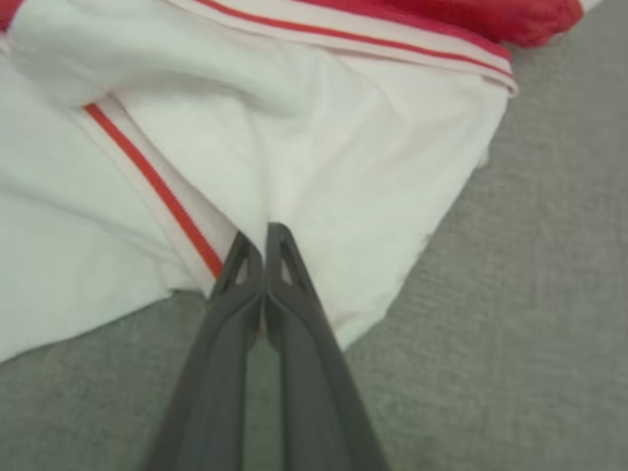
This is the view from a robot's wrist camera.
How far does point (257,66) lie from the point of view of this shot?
10.6 centimetres
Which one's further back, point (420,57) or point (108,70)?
point (420,57)
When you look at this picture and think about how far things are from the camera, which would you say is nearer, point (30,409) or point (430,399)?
point (30,409)
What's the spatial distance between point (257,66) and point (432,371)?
10.0 centimetres
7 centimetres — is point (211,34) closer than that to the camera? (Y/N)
N
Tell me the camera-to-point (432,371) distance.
11.6 centimetres
